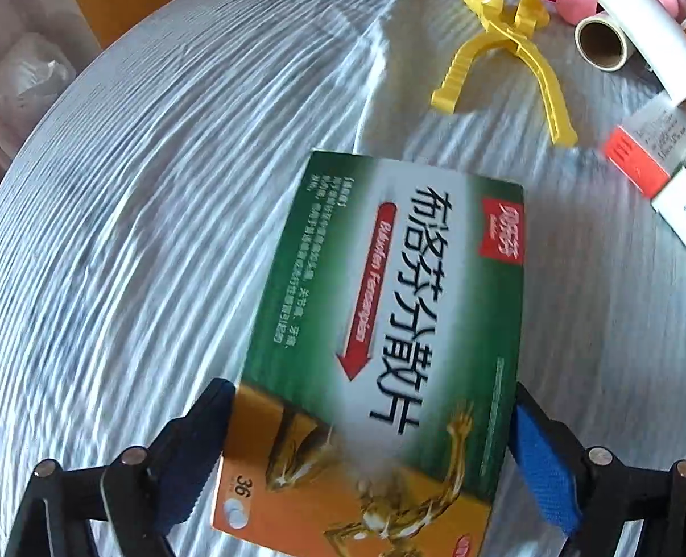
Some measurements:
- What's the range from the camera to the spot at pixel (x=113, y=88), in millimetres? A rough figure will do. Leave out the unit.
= 228
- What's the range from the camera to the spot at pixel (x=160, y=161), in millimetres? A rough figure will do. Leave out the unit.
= 178
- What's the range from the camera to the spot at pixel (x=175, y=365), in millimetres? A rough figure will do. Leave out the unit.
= 132
